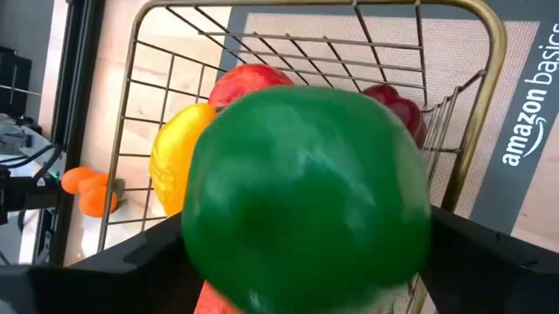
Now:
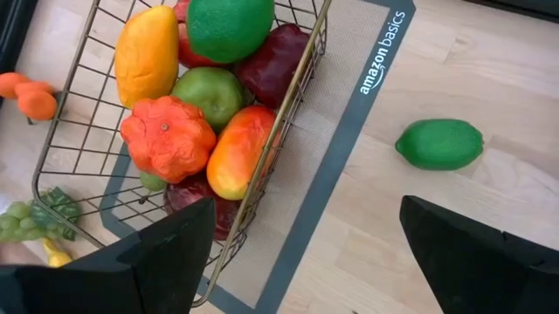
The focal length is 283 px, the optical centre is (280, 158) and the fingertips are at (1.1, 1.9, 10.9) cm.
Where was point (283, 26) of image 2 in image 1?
[369, 91]
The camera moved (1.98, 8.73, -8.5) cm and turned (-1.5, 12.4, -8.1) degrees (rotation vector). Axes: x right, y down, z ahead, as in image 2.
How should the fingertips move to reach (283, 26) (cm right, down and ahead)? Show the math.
Same point in image 1: (369, 91)
Lens distortion: small
With the camera's turn undone = (369, 91) rotated by (1.5, -12.4, 8.1) degrees = (314, 95)
Parallax in y = 95 - 26 = 69 px
Pixels from centre = 95 - 158 = -63 px
Depth = (focal length * move down - pixels from centre * move ahead) / parallax = (283 * 8.73 - (-63) * (-8.5)) / 69 = (2470.59 - 535.5) / 69 = 1935.09 / 69 = 28.0 cm
Right of the camera = (x - centre x) * depth / focal length = (283 - 280) * 28.0 / 283 = 0.3 cm
Down from the camera = (y - centre y) * depth / focal length = (26 - 158) * 28.0 / 283 = -13.1 cm
Offset = (right, down, depth) - fingertips = (0.3, -13.1, 28.0) - (1.1, 1.9, 10.9) = (-0.8, -15.0, 17.1) cm
Between the fingers? no
